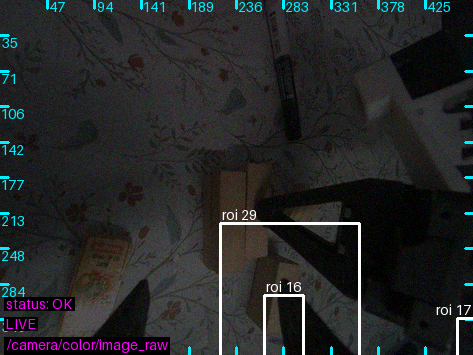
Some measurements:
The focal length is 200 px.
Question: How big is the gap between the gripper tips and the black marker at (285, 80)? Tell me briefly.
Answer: roughly 20.0 centimetres

